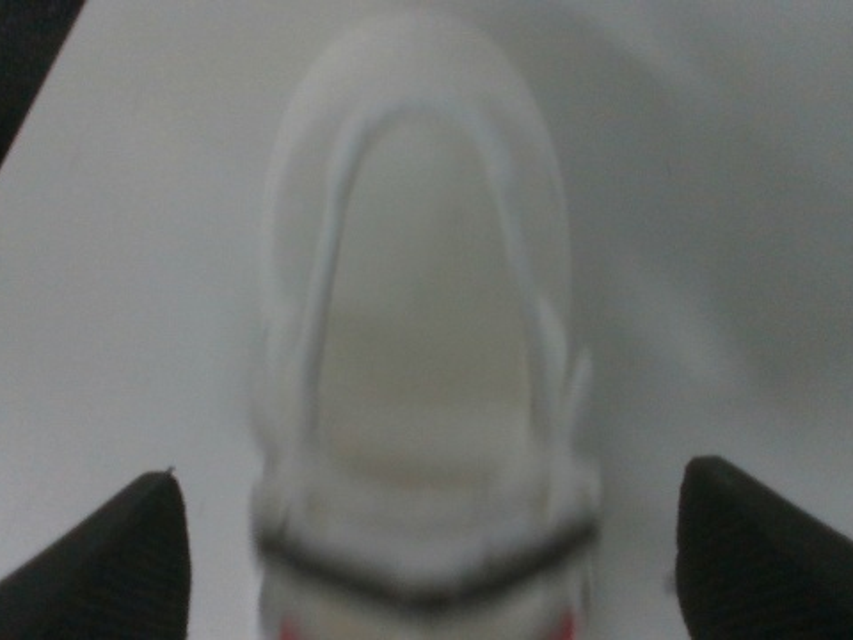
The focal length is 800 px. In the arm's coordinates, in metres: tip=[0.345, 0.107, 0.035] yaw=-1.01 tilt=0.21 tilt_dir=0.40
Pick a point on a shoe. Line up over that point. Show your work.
Shoe: at (414, 338)
Going straight down, the gripper lands at: (426, 444)
Error right in the picture ≈ -0.002 m
Error up in the picture ≈ 0.020 m
Picture right, in the arm's axes = (cos(yaw), sin(yaw)) = (cos(-1.01), sin(-1.01)) = (0.532, -0.847)
Picture up, in the arm's axes = (-sin(yaw), cos(yaw)) = (0.847, 0.532)
Move = error right · picture right + error up · picture up = -0.002 · (0.532, -0.847) + 0.020 · (0.847, 0.532) = (0.016, 0.012) m
New position = tip + move = (0.345, 0.107) + (0.016, 0.012) = (0.361, 0.119) m
Length of the move = √(0.016² + 0.012²) = 0.02000 m
Lined up before the move (within 0.02 m)? 0.02000 ≥ 0.02, so no
